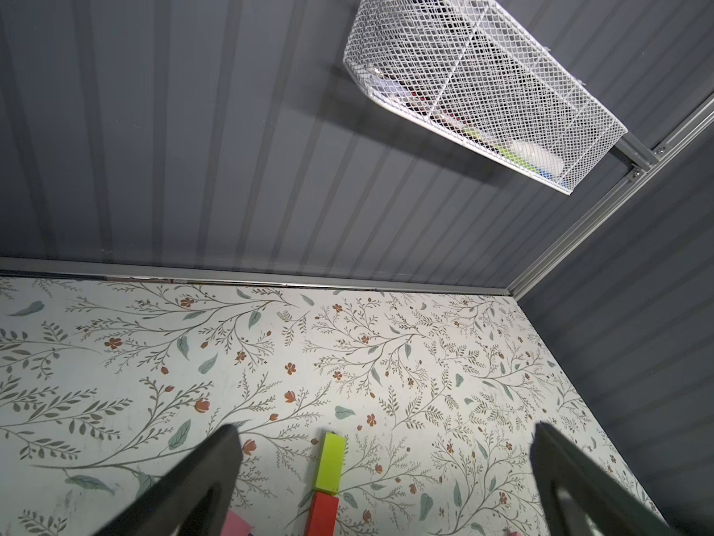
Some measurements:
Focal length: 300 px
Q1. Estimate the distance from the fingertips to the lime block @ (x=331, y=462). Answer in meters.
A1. The lime block @ (x=331, y=462) is 0.339 metres away.

